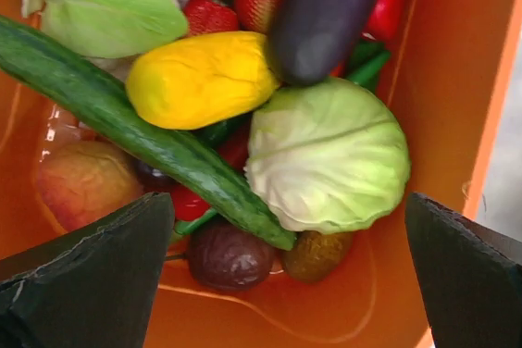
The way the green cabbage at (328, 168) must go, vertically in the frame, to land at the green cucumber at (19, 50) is up.
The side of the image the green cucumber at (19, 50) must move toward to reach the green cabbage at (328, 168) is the right.
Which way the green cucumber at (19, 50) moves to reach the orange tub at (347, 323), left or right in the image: right.
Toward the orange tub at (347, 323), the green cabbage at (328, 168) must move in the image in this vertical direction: down.
